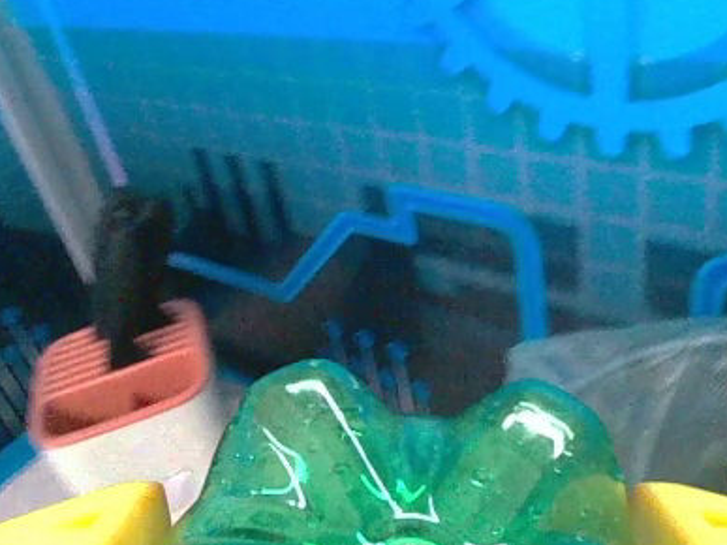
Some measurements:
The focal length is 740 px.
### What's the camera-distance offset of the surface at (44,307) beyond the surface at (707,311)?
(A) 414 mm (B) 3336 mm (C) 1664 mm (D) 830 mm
A

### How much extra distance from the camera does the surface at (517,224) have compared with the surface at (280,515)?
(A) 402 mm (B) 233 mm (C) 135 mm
A

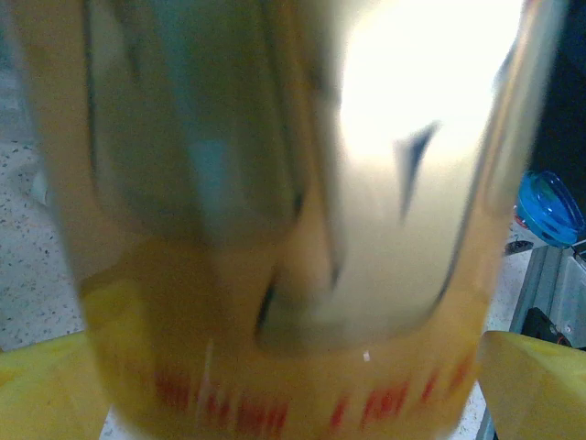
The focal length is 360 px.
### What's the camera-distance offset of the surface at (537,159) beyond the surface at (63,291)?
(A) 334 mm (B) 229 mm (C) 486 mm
A

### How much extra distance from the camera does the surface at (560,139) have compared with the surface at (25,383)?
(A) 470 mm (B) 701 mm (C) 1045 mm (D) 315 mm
A

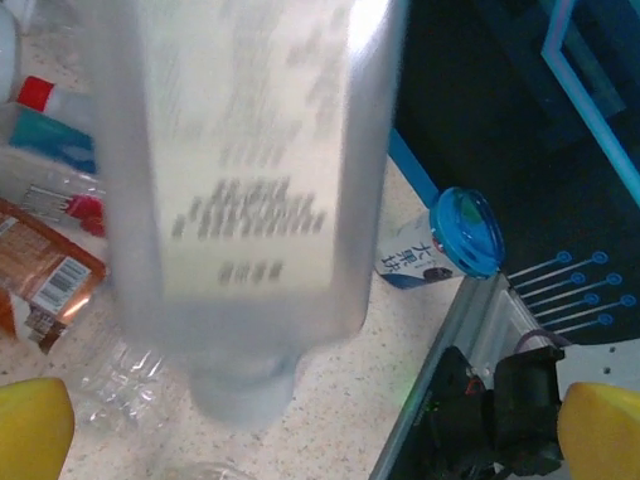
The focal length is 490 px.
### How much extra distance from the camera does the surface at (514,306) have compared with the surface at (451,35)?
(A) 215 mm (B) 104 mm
B

